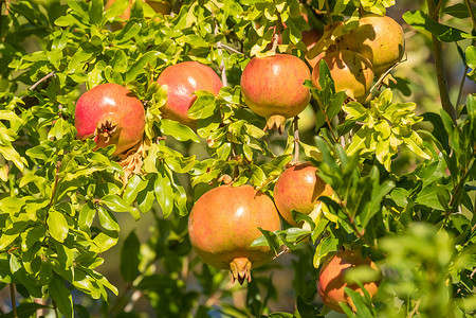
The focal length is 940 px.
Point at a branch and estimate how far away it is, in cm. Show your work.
Pixel: (220, 54)
Endpoints: (214, 13), (225, 85)
Span in the image = sqrt((225 - 214)**2 + (85 - 13)**2) = 73 px
Real span ~ 8.2 cm
Distance from the camera = focal length * real span / span in the image = 940 * 8.2 / 73 = 105.6 cm
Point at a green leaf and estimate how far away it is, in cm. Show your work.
Pixel: (434, 27)
Endpoints: (403, 14), (468, 37)
Span in the image = sqrt((468 - 403)**2 + (37 - 14)**2) = 69 px
Real span ~ 7.4 cm
Distance from the camera = focal length * real span / span in the image = 940 * 7.4 / 69 = 100.8 cm
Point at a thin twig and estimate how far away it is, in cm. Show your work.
Pixel: (296, 141)
Endpoints: (295, 163), (296, 116)
Span in the image = sqrt((296 - 295)**2 + (163 - 116)**2) = 47 px
Real span ~ 4.9 cm
Distance from the camera = focal length * real span / span in the image = 940 * 4.9 / 47 = 98.0 cm
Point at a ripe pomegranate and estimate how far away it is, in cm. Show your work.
Pixel: (232, 228)
Endpoints: (231, 186), (234, 280)
Span in the image = sqrt((234 - 231)**2 + (280 - 186)**2) = 94 px
Real span ~ 9.5 cm
Distance from the camera = focal length * real span / span in the image = 940 * 9.5 / 94 = 95.0 cm
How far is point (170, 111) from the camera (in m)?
1.014
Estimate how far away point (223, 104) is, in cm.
100.4
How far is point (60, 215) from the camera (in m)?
0.923
